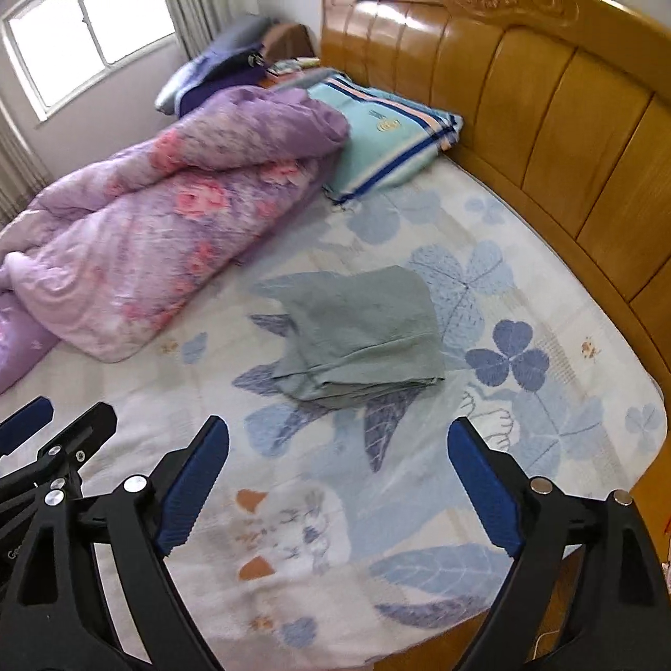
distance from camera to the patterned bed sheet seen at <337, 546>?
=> It's roughly 15.1 in from the lens.
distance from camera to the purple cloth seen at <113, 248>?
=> It's roughly 22.1 in from the lens.
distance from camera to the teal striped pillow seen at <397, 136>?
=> It's roughly 25.4 in from the lens.
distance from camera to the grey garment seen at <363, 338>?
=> It's roughly 18.7 in from the lens.
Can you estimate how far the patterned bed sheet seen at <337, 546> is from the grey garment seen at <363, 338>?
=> That's roughly 12.4 in.
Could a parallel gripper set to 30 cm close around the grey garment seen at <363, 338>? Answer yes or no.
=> yes
